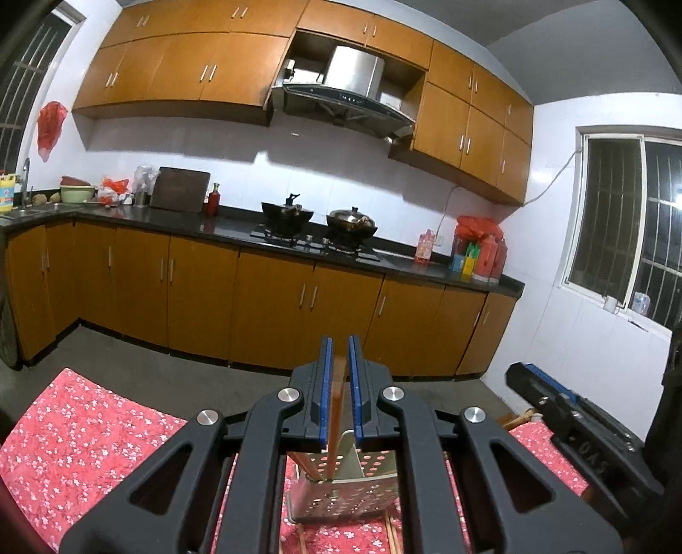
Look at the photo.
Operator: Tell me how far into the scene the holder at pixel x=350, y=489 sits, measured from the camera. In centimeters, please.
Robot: 19.6
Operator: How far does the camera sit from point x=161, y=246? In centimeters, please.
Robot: 111.4
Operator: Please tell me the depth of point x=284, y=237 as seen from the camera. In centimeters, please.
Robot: 144.0
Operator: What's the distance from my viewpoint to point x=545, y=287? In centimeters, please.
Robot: 147.7
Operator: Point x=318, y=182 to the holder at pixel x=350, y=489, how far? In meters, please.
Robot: 1.788
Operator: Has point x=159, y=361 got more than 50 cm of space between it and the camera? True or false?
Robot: true
